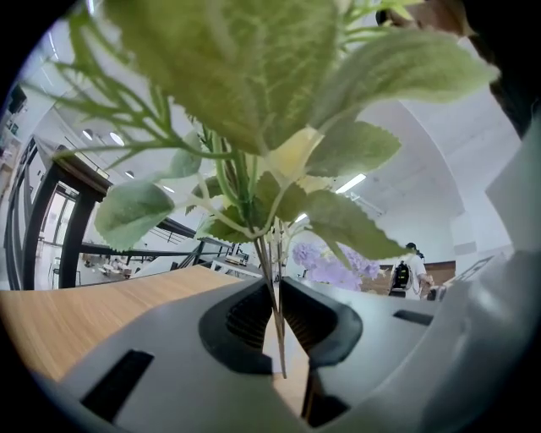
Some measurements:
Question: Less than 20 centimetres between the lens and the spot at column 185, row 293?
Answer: No.

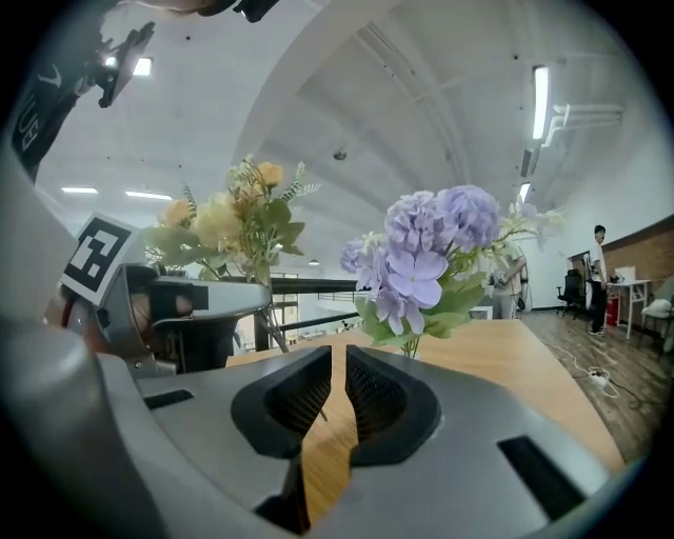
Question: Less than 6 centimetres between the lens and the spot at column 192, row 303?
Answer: No.

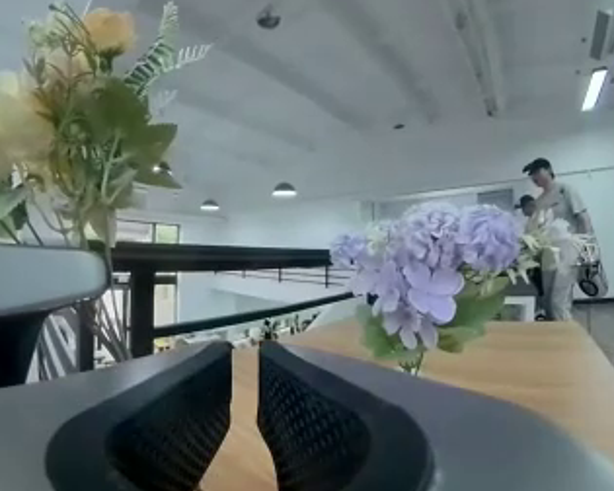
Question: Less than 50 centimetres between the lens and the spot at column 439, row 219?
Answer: Yes.

